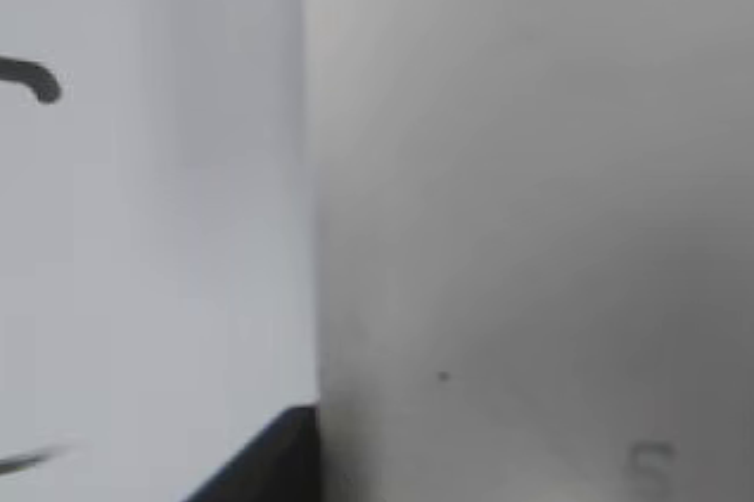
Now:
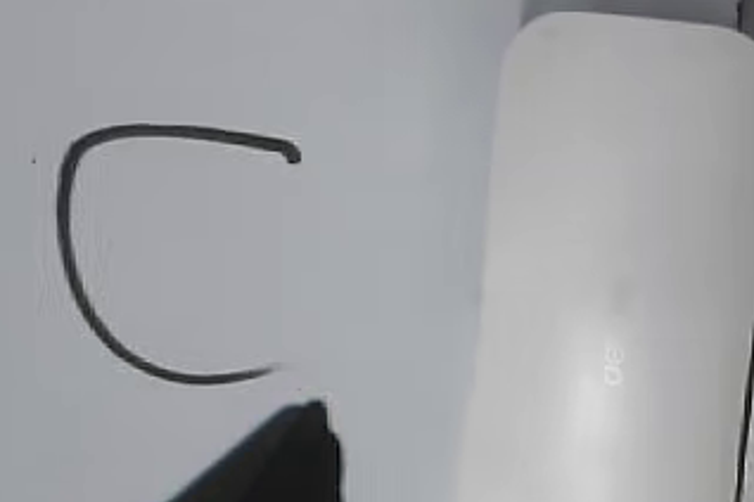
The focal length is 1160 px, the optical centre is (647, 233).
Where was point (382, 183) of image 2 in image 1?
[216, 128]
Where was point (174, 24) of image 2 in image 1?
out of view
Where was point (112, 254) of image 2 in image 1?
out of view
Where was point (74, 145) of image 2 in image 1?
out of view
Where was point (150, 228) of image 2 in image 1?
out of view
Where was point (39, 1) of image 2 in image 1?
out of view
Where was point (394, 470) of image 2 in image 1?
out of view
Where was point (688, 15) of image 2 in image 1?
out of view
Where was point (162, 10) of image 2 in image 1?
out of view
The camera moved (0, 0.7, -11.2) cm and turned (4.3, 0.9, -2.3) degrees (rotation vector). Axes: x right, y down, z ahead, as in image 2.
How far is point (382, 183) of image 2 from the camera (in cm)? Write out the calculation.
Match in image 1: (216, 128)
Lens distortion: small
Without the rotation = (216, 128) rotated by (-4.3, -0.9, 2.3) degrees = (200, 197)
Parallax in x = 200 - 382 = -182 px
Pixels from centre = 200 - 647 = -447 px
Depth = (focal length * move right - pixels from centre * move ahead) / parallax = (1160 * 0 - (-447) * (-11.2)) / (-182) = (0 - 5006.4) / (-182) = -5006.4 / (-182) = 27.5 cm
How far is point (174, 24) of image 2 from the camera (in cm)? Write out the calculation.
Match in image 1: out of view, so can't triangulate
Depth by eye ~ 26.9 cm
